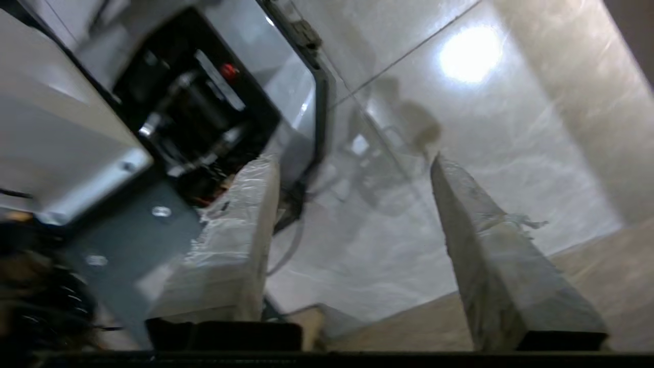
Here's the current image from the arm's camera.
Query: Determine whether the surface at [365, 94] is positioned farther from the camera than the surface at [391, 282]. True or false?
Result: False
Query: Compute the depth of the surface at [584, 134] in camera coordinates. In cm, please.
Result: 65.3
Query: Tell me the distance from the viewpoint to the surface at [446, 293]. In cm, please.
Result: 85.5
